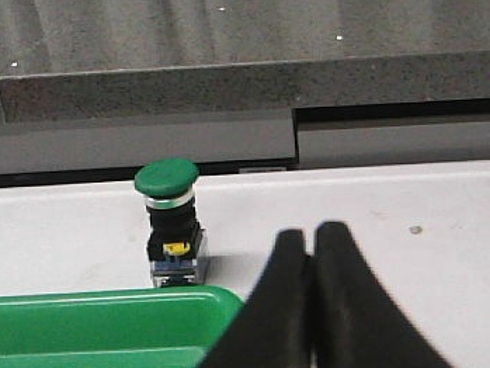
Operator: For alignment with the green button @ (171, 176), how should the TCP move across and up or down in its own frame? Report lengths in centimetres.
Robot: Move 8.5 centimeters left and 12.3 centimeters down.
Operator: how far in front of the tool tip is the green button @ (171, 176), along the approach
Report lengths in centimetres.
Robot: Roughly 27.1 centimeters ahead of the tips.
